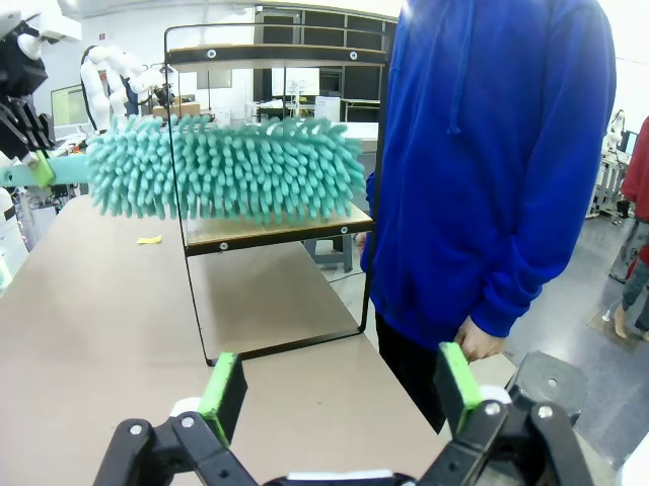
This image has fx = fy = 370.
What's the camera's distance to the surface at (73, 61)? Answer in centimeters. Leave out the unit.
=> 436.3
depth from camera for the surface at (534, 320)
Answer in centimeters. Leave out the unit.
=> 186.5
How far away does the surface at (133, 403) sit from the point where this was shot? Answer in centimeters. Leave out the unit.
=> 34.5
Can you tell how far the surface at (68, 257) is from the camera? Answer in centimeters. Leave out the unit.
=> 61.7
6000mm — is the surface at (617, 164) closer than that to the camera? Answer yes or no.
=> yes
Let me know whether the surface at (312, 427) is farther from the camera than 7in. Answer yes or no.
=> yes
